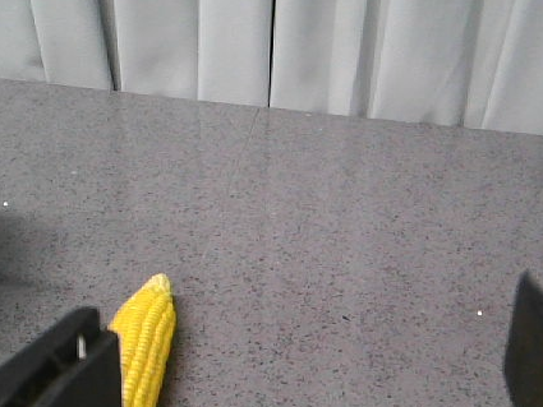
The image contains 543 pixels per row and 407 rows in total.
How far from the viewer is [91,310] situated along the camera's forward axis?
113 millimetres

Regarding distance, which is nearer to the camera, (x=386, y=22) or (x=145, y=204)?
(x=145, y=204)

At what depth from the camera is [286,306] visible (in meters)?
0.493

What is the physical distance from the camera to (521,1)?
0.675m

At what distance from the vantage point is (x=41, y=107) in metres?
0.761

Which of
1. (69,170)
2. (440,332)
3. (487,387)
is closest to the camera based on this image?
(487,387)

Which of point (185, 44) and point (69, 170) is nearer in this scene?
point (69, 170)

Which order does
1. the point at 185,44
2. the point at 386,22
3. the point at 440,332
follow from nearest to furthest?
the point at 440,332 < the point at 386,22 < the point at 185,44

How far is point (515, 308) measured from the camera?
109mm

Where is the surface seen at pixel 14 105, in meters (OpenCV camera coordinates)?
(-0.304, -0.117, 0.761)

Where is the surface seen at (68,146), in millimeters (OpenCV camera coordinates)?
(-218, -62, 688)

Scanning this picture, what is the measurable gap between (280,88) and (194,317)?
38.3cm

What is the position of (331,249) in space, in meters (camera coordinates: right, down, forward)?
(0.053, 0.041, 0.557)

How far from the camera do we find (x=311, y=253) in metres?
0.551

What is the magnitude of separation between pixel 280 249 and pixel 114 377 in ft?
1.441

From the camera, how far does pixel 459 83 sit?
29.27 inches

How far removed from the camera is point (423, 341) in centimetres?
46.9

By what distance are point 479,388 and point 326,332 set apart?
0.371 ft

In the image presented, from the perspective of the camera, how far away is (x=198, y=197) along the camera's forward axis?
617 mm

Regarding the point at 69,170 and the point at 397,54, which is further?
the point at 397,54

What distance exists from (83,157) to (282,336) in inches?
12.71

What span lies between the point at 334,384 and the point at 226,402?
0.240 ft

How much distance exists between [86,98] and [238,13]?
0.720 feet
